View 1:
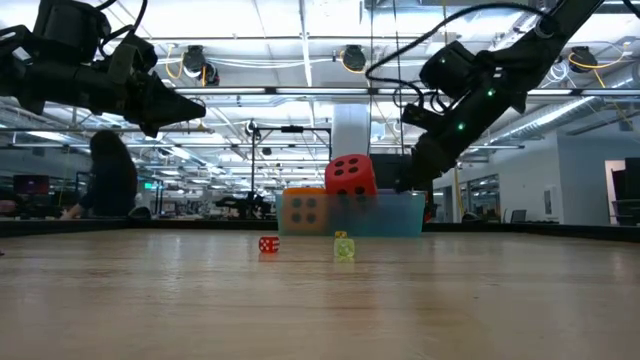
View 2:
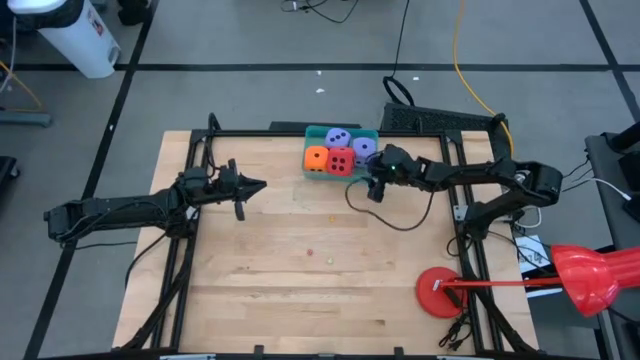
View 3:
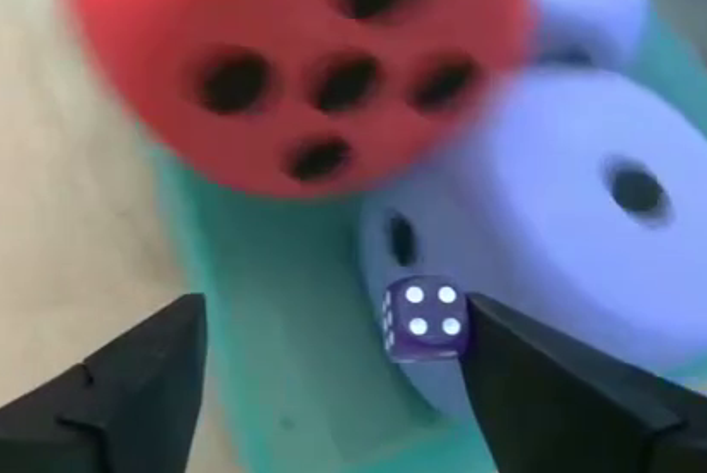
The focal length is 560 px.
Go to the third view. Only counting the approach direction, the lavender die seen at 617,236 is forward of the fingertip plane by 2 centimeters.
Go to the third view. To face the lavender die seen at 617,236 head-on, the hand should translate 7 centimeters right and 1 centimeter up.
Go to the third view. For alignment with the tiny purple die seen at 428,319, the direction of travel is right.
